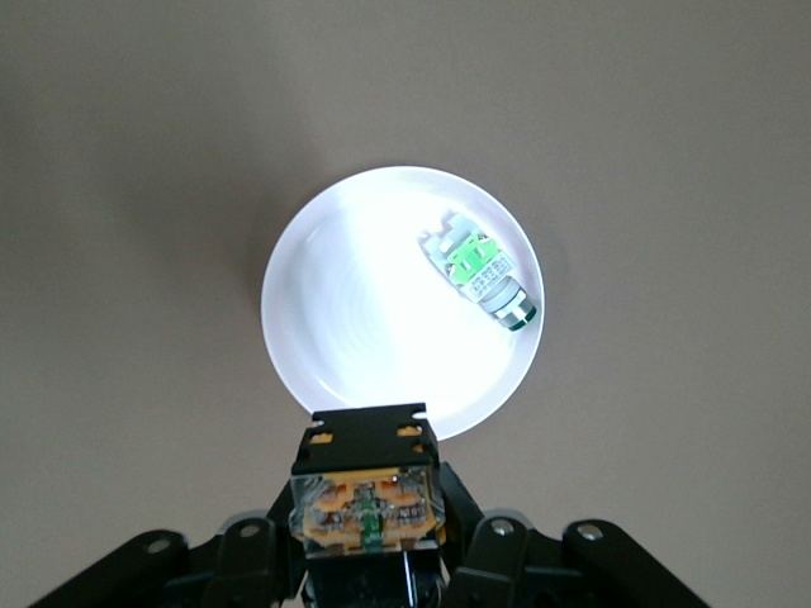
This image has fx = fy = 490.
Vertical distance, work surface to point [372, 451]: 21.3 centimeters.
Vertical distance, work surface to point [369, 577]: 22.5 centimeters.
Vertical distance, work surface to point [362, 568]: 22.5 centimeters.
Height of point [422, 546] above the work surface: 22.6 centimeters.
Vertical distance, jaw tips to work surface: 17.5 centimeters.
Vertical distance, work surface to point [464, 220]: 1.6 centimeters.
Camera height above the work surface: 32.8 centimeters.
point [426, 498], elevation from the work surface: 22.3 centimeters.
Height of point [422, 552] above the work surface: 22.5 centimeters.
